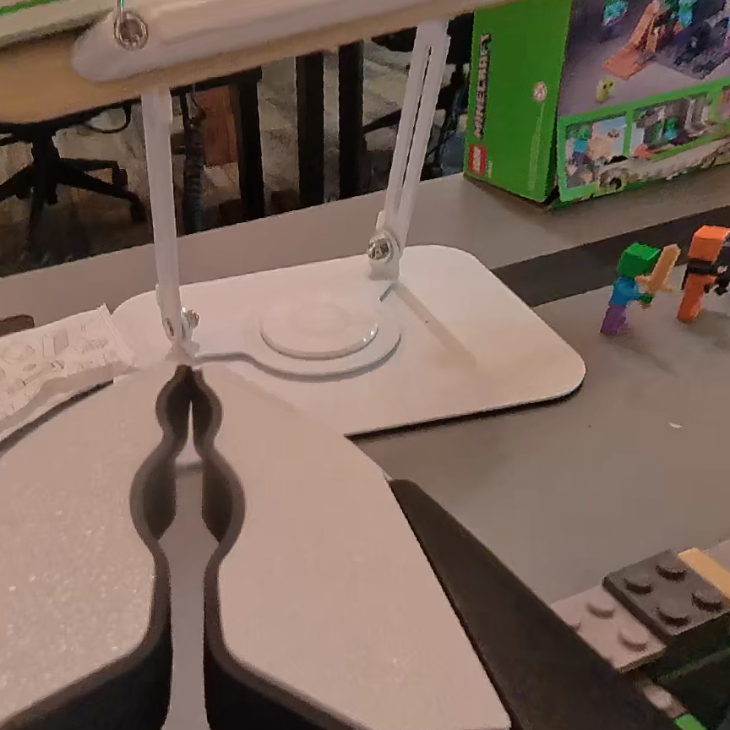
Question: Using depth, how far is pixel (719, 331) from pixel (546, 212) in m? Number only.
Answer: 0.160

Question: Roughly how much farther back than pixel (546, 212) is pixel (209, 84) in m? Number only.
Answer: 0.963

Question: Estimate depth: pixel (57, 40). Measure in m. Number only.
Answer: 0.215

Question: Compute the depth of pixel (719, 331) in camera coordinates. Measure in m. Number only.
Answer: 0.395

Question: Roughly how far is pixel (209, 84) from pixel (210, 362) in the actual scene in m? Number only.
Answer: 1.304

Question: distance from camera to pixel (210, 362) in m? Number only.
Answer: 0.356

